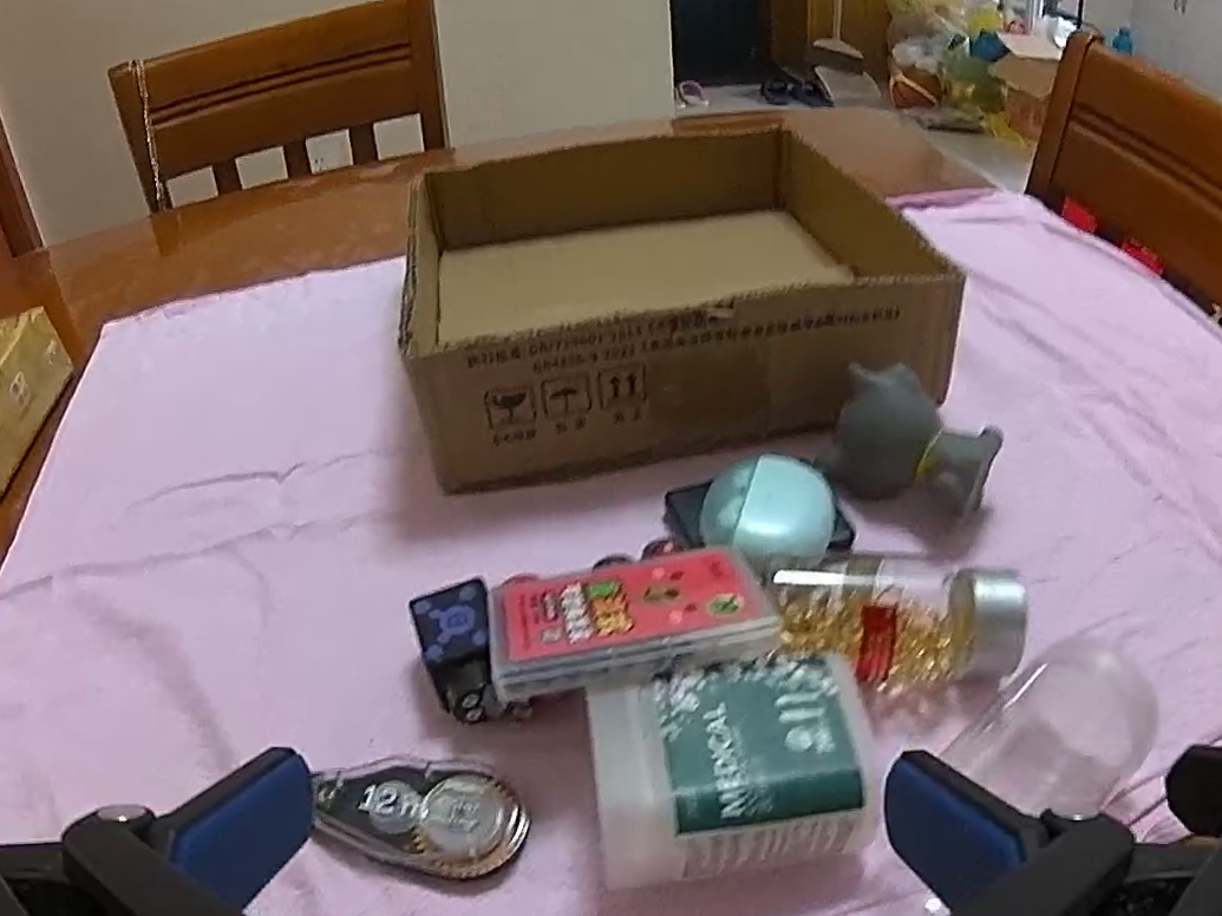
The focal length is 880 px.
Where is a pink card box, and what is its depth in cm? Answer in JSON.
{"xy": [629, 625], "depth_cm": 26.9}
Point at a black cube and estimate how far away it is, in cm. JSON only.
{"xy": [451, 640], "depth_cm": 29.9}
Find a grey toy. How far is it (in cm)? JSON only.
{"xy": [904, 434], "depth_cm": 34.9}
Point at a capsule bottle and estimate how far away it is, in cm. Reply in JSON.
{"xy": [904, 630], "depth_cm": 27.9}
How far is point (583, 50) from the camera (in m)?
2.04
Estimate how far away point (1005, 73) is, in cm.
277.9
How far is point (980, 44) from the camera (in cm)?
289.7
